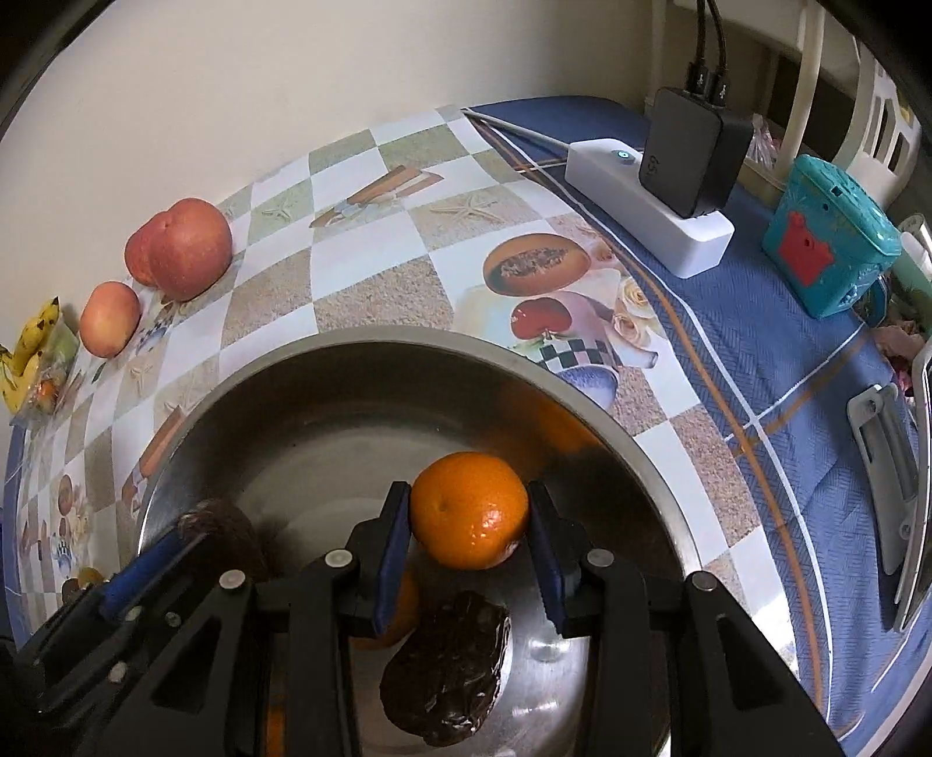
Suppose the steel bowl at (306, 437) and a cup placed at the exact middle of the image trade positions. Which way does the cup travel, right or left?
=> left
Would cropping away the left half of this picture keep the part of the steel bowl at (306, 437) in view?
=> no
